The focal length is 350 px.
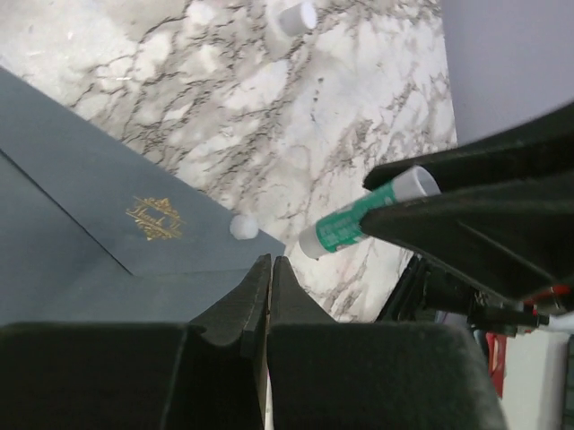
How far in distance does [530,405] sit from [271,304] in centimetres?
280.9

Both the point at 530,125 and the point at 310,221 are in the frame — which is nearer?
the point at 530,125

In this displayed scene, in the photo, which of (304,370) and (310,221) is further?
(310,221)

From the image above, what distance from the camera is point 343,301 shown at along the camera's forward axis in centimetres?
35.9

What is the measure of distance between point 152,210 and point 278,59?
15.5cm

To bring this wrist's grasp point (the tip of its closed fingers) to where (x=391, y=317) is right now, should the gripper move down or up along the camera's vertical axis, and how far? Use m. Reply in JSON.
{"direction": "down", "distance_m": 0.104}

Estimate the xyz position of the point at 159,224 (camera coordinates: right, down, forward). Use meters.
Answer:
(-0.074, 0.003, 0.199)

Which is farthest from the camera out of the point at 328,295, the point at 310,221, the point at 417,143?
the point at 417,143

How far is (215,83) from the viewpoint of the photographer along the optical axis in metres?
0.226

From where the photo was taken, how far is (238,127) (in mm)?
243

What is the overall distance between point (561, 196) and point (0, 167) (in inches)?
8.49

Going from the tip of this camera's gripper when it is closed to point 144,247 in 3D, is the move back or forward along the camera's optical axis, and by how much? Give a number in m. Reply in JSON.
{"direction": "forward", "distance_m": 0.044}

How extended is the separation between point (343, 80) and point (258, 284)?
0.286 meters

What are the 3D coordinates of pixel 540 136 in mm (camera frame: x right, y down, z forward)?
(98, -33, 137)

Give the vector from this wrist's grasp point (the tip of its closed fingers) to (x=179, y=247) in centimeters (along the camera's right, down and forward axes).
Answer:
(-5.9, -0.2, 6.1)

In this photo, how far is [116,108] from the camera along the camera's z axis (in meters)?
0.179

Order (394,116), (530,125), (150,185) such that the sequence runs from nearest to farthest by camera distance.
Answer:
(530,125) → (150,185) → (394,116)

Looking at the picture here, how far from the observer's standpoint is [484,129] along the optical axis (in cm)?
63.8

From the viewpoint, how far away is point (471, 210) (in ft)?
0.442

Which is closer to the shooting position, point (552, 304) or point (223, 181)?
point (552, 304)

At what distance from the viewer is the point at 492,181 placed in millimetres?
151

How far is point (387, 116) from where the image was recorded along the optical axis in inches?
16.41

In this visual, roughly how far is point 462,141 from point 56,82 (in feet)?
2.208

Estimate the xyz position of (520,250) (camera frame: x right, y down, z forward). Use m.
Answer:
(0.096, 0.013, 0.144)

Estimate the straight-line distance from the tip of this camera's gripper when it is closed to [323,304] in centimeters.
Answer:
19.6

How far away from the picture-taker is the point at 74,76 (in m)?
0.164

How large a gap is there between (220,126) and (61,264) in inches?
4.85
